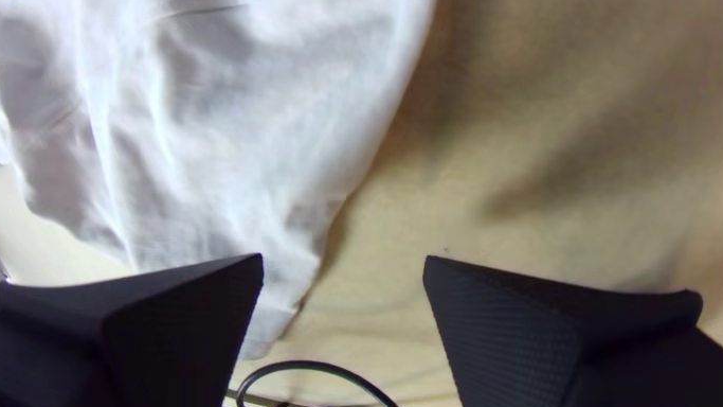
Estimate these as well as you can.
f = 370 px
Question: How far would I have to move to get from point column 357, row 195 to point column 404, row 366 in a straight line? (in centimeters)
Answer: 10.7

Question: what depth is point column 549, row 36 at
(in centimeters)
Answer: 8.5

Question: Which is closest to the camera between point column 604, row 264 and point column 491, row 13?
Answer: point column 491, row 13

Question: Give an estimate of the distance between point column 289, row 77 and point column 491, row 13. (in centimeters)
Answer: 6.4

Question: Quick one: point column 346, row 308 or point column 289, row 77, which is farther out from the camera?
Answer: point column 346, row 308

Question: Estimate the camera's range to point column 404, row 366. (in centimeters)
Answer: 17.9

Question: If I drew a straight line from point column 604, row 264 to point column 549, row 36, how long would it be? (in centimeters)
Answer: 9.3

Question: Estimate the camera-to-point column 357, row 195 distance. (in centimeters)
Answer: 12.7

